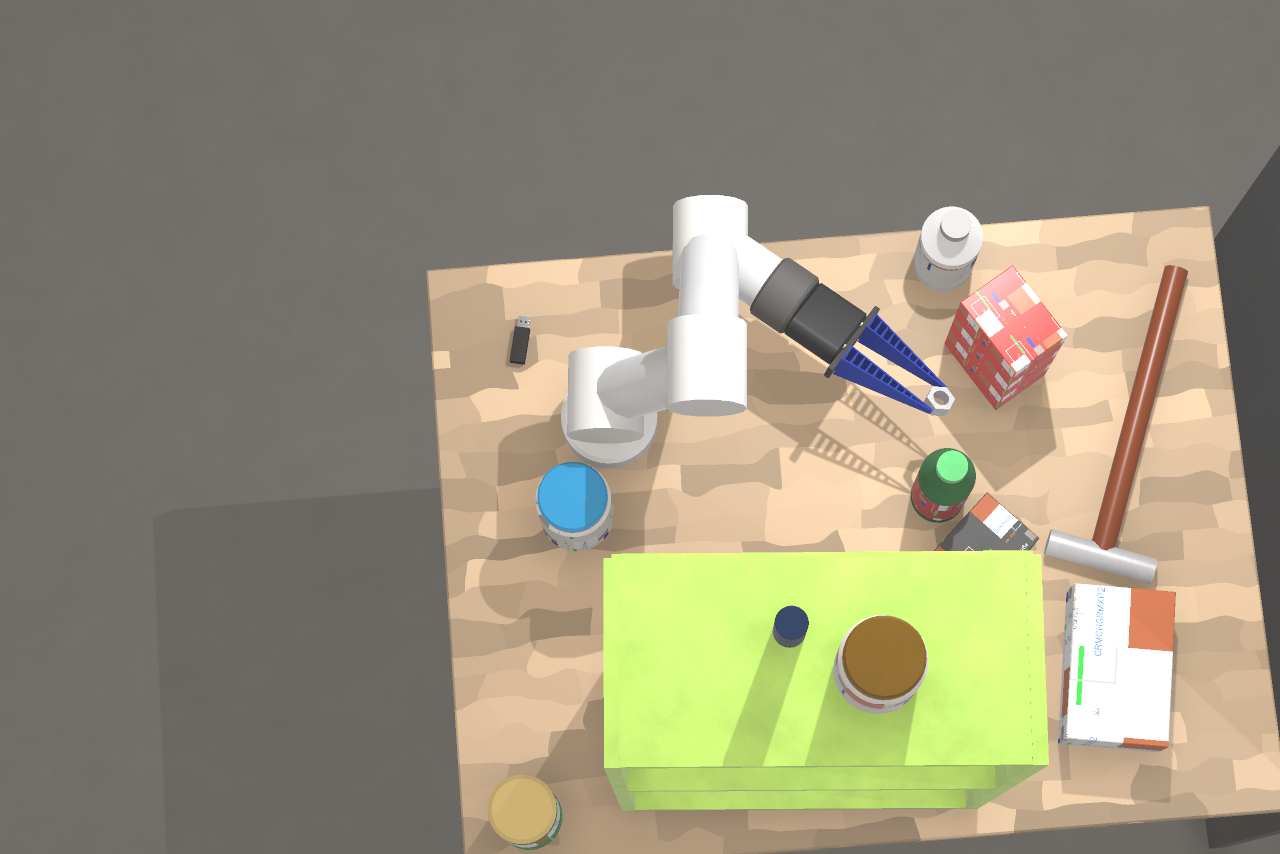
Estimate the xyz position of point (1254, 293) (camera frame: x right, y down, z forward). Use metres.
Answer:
(0.644, -0.140, 2.724)

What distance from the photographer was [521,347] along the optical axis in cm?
269.4

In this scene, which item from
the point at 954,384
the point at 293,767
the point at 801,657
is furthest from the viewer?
the point at 293,767

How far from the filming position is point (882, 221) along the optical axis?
3374 millimetres

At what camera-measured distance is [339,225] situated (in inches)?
133.38

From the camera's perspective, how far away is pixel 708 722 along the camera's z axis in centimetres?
208.4

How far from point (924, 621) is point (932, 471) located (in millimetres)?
452

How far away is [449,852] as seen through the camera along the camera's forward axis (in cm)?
321.5

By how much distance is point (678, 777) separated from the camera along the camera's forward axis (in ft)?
7.66

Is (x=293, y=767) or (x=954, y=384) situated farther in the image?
(x=293, y=767)

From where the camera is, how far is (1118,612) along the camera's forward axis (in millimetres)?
2574

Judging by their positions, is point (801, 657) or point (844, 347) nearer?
point (801, 657)

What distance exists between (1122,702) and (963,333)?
0.40m

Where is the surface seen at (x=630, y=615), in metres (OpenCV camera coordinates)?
(-0.008, 0.153, 2.104)

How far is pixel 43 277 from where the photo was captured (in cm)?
338.1

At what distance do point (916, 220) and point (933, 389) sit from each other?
840mm

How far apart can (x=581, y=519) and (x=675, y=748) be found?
507 millimetres
